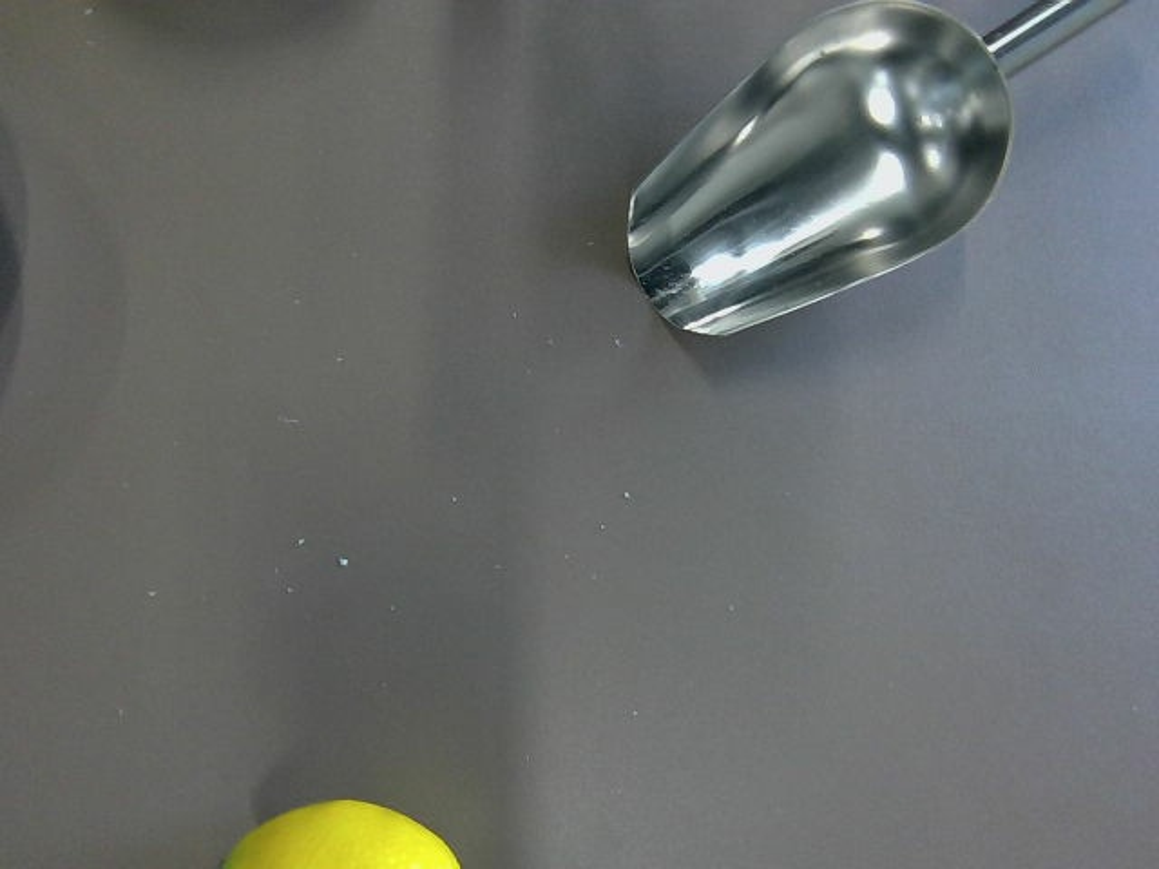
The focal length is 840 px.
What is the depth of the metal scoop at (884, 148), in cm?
32.1
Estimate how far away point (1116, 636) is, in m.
0.338
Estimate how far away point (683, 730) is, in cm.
33.8
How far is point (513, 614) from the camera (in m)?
0.342
